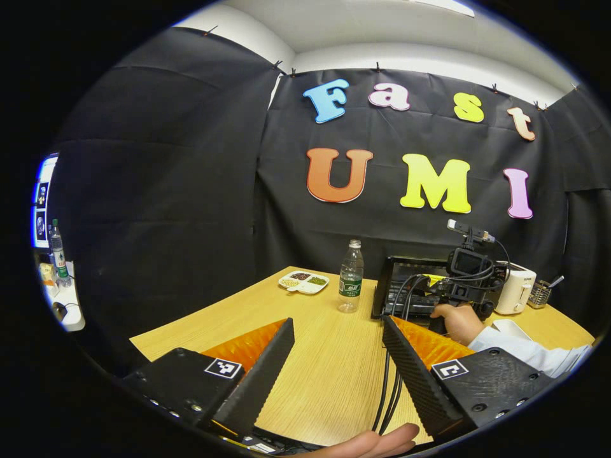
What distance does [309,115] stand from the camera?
920mm

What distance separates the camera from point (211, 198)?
0.79 m

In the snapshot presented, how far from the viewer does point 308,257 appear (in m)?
0.96

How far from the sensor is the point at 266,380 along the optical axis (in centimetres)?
7.6

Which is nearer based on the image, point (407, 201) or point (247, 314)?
point (247, 314)

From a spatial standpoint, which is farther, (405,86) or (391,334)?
(405,86)

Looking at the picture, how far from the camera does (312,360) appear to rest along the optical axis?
299 millimetres

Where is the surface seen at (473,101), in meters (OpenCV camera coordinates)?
(0.873, -0.845, 0.614)

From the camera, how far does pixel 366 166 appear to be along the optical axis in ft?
2.83

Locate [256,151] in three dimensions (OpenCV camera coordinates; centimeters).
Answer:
(-25.3, -42.6, 92.2)

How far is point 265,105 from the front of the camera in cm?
87.8

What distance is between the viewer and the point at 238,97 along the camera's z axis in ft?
2.45

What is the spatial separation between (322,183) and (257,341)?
883 millimetres

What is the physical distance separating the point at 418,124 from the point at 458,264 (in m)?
0.88

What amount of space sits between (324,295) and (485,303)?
1.526 ft

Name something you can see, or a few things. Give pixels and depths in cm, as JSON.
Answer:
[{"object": "wooden table", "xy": [320, 356], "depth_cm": 31.1}]

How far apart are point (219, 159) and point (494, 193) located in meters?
1.25

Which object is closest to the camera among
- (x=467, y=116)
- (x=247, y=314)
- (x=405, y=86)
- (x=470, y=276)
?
(x=470, y=276)
